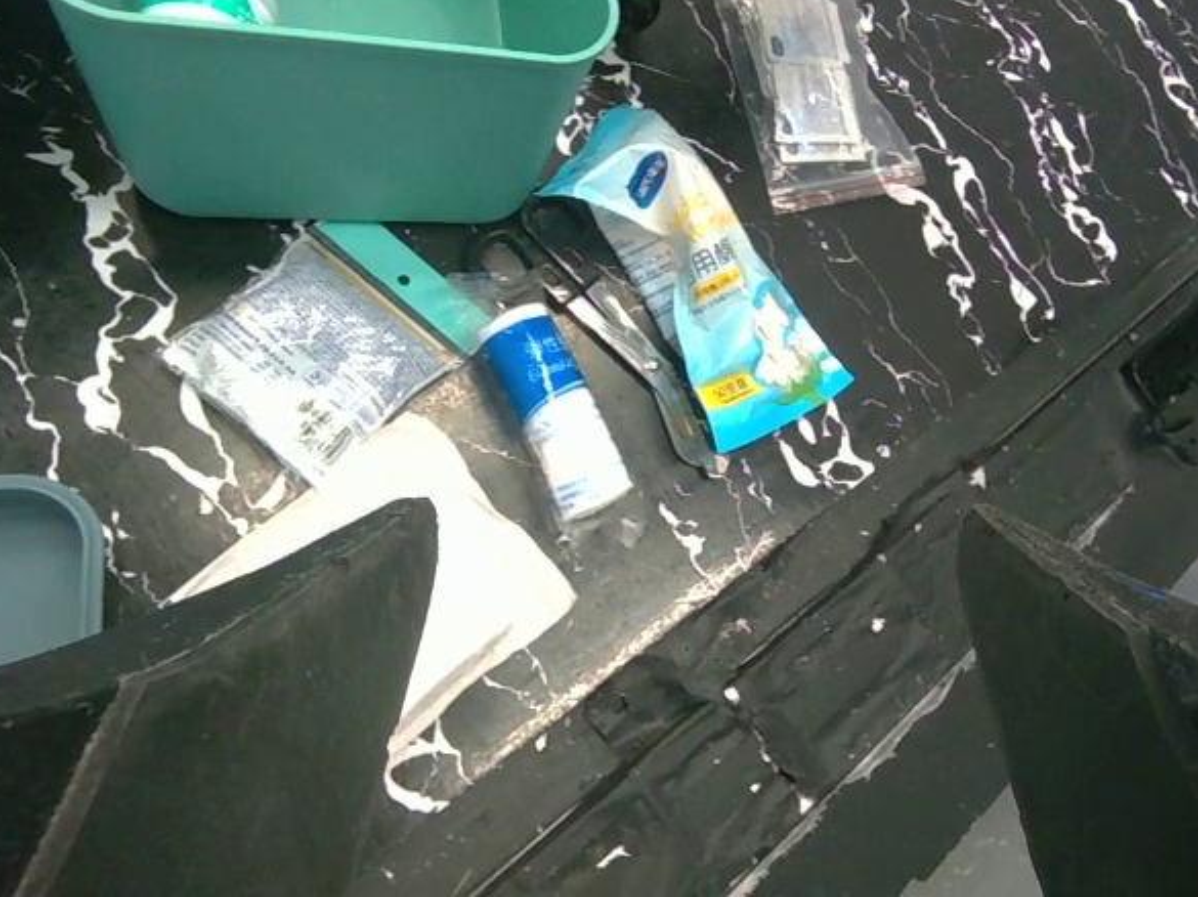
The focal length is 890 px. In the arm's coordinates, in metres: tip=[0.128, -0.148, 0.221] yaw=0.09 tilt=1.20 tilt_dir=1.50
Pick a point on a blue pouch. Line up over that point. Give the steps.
Blue pouch: pixel (768, 373)
Where the gripper would land: (485, 604)
Gap right in the picture ~ 0.113 m
Gap up in the picture ~ 0.102 m
Picture right, in the arm's axes = (cos(yaw), sin(yaw)) = (cos(0.09), sin(0.09)) = (0.996, 0.090)
Picture up, in the arm's axes = (-sin(yaw), cos(yaw)) = (-0.090, 0.996)
Move = gap right * picture right + gap up * picture up = 0.113 * (0.996, 0.090) + 0.102 * (-0.090, 0.996) = (0.103, 0.112) m
Target = tip + move = (0.128, -0.148) + (0.103, 0.112) = (0.231, -0.036) m
Distance to move = sqrt(0.103**2 + 0.112**2) = 0.152 m
Lined up already (within 0.02 m)? 0.152 >= 0.02, so no
